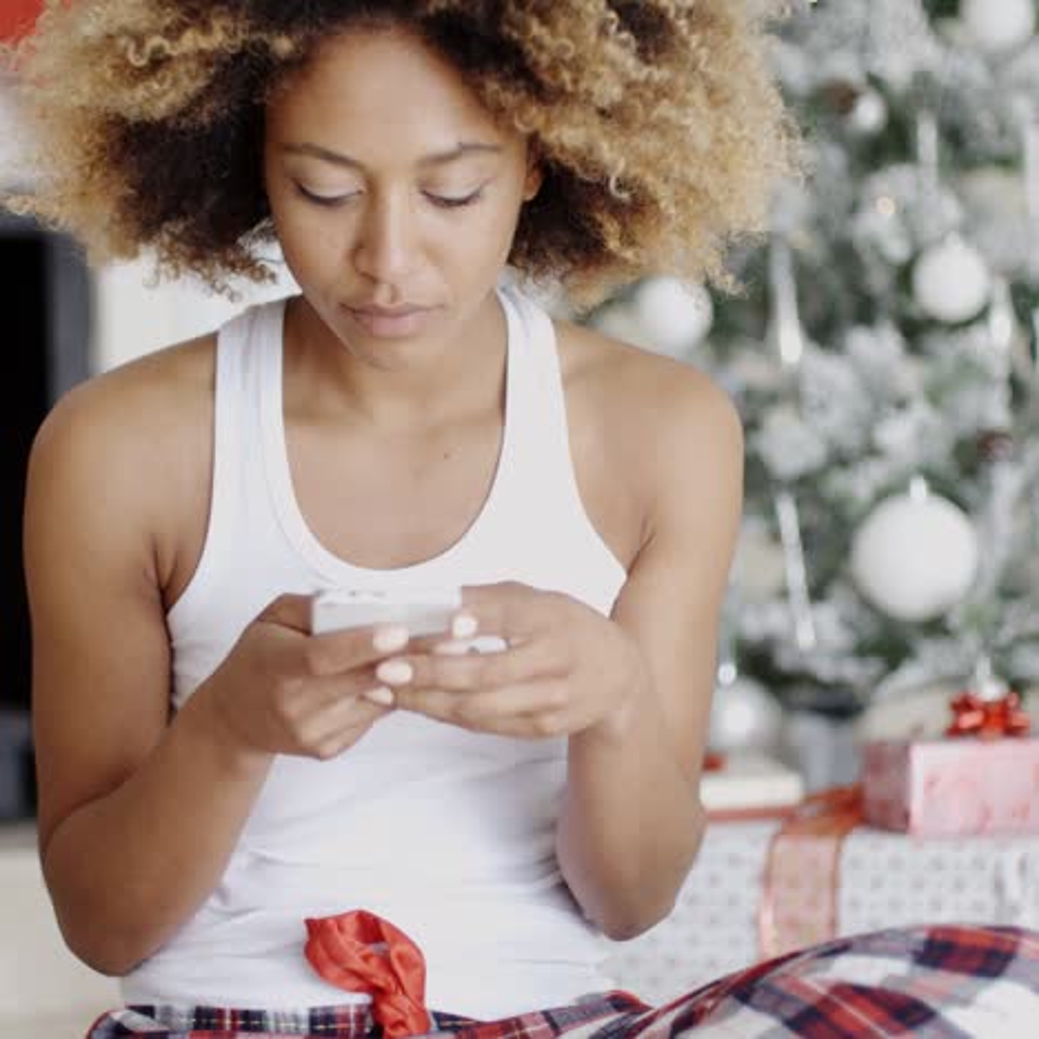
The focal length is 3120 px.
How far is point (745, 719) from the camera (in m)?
4.007
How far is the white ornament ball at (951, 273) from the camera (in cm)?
385.7
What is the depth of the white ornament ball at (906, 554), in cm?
374.1
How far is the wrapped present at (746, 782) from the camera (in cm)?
326.9
